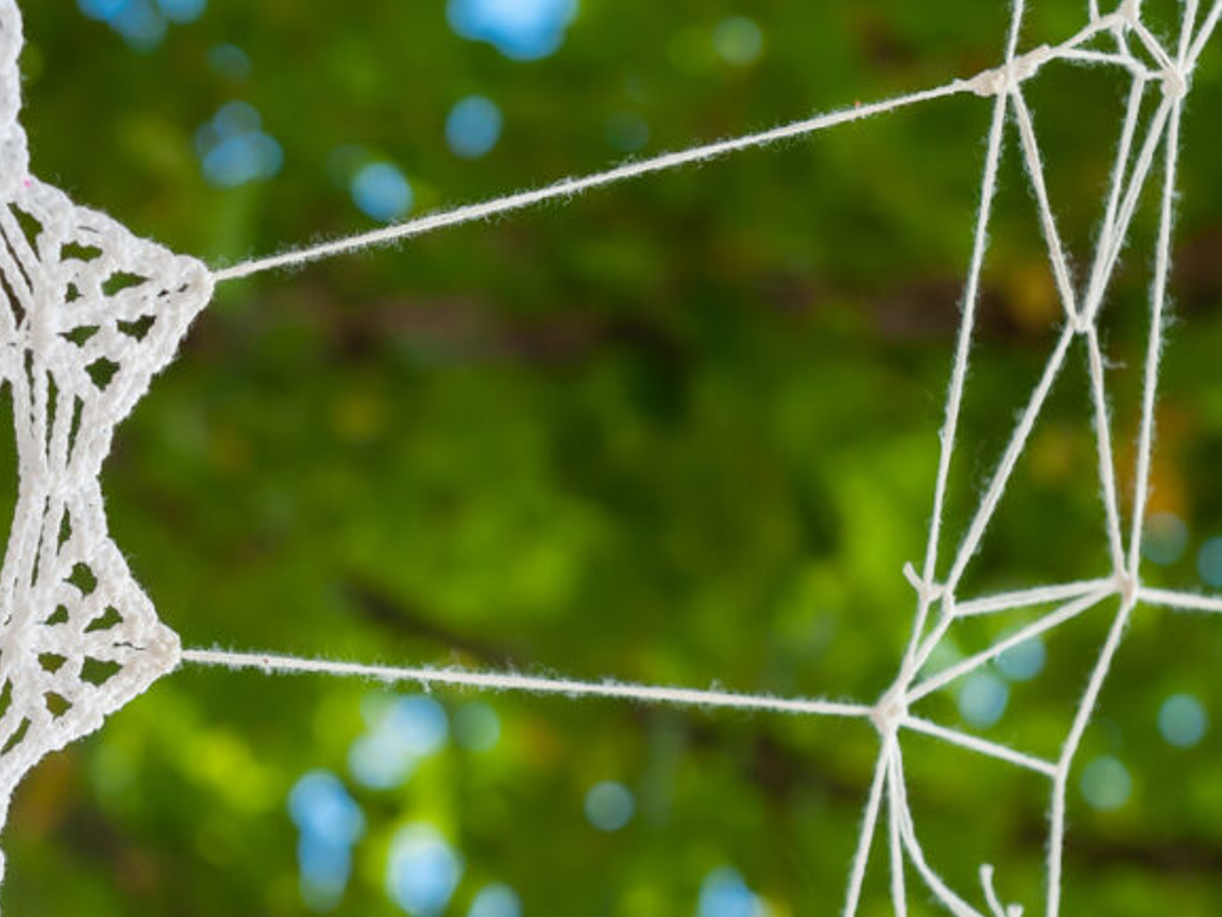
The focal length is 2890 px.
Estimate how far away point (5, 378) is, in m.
0.337
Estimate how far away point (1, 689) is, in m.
0.337
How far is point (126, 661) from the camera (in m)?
0.337
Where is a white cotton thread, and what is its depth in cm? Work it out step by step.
Pixel: (526, 680)
Opposite edges: (181, 655), (865, 714)
Size in pixels = sqrt((865 - 181)^2 + (714 - 655)^2) = 687 px
True size: about 8.0 cm
Depth = focal length * true size / size in pixels = 2890 * 8.0 / 687 = 33.7 cm
